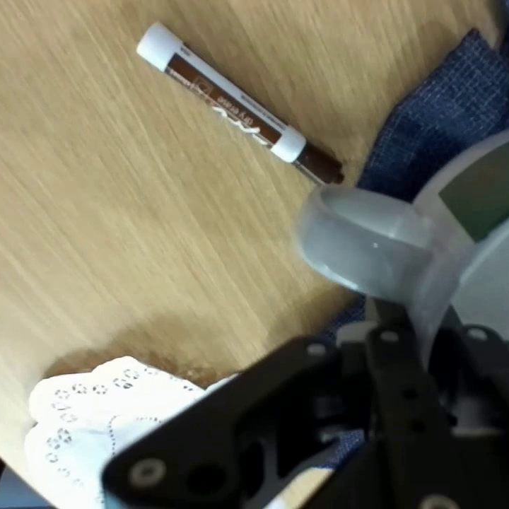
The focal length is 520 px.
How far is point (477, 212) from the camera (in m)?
0.131
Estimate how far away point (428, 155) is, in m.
0.268
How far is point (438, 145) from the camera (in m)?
0.263
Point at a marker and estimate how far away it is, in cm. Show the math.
Location: (162, 48)
Endpoints: (144, 35), (339, 181)
Size in pixels = √((339 - 144)² + (181 - 35)²) = 244 px
Actual size ≈ 11.7 cm
Depth = focal length · actual size / size in pixels = 520 · 11.7 / 244 = 24.9 cm
